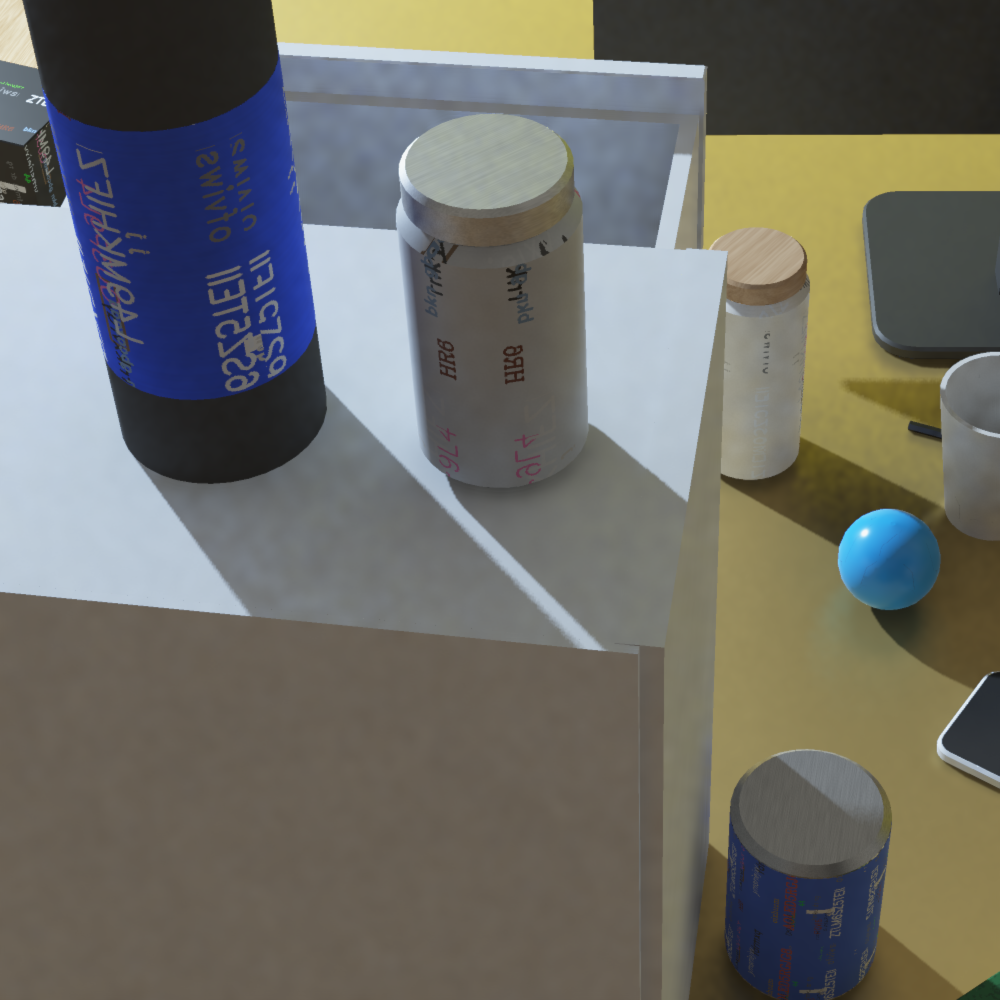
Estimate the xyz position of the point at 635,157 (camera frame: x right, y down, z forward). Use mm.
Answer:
(62, -158, 997)

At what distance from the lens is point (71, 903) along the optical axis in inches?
34.06

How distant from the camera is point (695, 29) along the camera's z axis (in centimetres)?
131.4

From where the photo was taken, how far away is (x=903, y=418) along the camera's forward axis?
4.402 feet

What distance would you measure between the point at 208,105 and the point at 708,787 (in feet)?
1.689

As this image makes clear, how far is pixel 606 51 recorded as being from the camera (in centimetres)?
132.8

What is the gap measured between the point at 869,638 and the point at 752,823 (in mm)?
252

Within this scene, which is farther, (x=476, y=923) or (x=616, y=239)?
(x=616, y=239)

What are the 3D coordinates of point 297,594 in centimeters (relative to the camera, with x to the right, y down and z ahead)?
(-6.8, 3.2, 72.9)

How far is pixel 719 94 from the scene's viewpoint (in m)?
1.345

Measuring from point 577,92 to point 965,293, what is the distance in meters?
0.503

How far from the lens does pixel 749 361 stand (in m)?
1.236

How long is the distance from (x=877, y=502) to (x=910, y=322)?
0.159 metres

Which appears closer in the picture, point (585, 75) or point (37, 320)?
point (37, 320)

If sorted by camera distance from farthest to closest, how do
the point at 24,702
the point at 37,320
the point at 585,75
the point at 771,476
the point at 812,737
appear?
1. the point at 771,476
2. the point at 812,737
3. the point at 585,75
4. the point at 37,320
5. the point at 24,702

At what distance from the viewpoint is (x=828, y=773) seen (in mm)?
1007

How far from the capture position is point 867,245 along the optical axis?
57.18 inches
